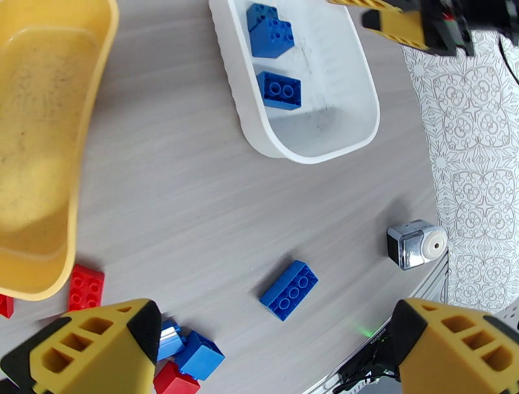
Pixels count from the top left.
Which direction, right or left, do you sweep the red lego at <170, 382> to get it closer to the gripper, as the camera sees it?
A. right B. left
A
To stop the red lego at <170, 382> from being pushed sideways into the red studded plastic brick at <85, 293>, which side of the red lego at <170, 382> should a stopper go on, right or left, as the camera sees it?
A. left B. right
A
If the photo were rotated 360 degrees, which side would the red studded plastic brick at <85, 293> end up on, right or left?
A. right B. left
B
